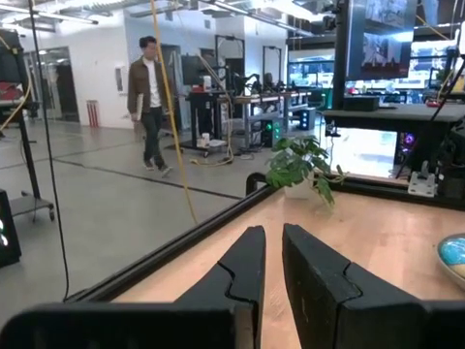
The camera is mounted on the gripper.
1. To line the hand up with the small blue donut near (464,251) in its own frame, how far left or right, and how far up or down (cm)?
28.8 centimetres to the right and 18.0 centimetres down.
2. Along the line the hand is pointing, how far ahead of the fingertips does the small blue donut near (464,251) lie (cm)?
26.3 centimetres.
